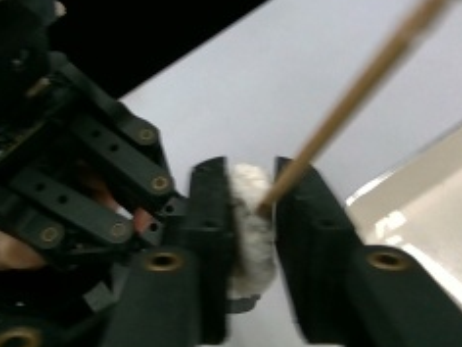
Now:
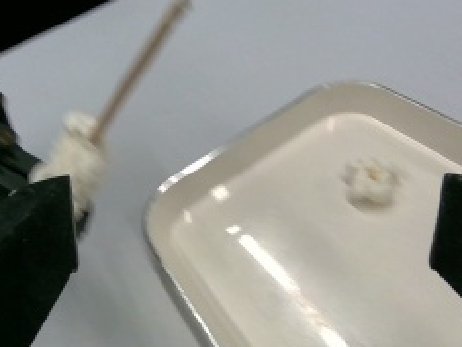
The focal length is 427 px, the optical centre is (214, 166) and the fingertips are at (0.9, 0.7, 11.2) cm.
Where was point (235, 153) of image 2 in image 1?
[424, 166]
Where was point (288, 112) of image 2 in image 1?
out of view
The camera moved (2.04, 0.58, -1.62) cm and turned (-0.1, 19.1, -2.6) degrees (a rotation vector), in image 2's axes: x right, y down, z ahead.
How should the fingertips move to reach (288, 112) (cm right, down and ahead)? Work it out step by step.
In image 1: out of view, so can't triangulate
Depth ≈ 24.2 cm
Right of the camera = (x - centre x) * depth / focal length = (288 - 214) * 24.2 / 427 = 4.2 cm
Down from the camera = (y - centre y) * depth / focal length = (112 - 166) * 24.2 / 427 = -3.1 cm
From the fingertips = (right, down, depth) - fingertips = (4.2, -3.1, 24.2) - (0.9, 0.7, 11.2) = (3.3, -3.8, 13.0) cm
If I closed now, would that point be between the fingertips? no
